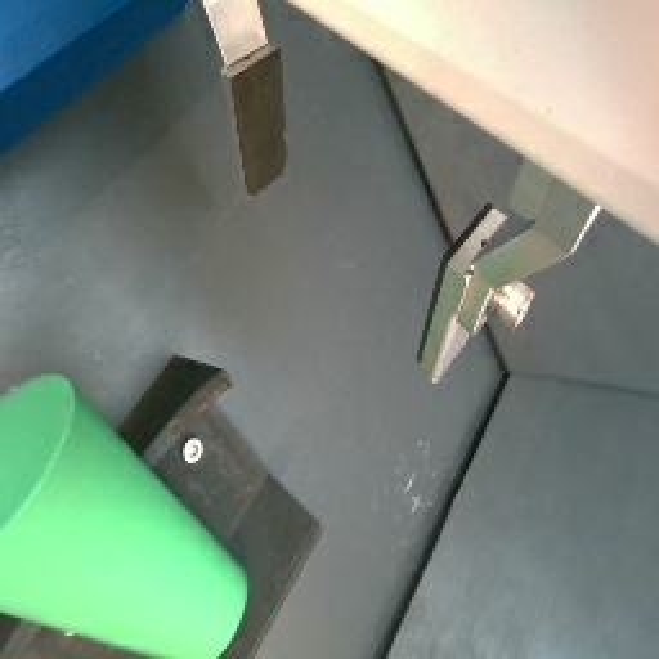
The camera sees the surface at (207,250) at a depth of 23 cm.
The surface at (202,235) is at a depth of 23 cm.
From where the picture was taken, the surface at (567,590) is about 31 cm away.
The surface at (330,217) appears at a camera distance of 28 cm.
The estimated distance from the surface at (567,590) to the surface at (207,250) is 33 cm.
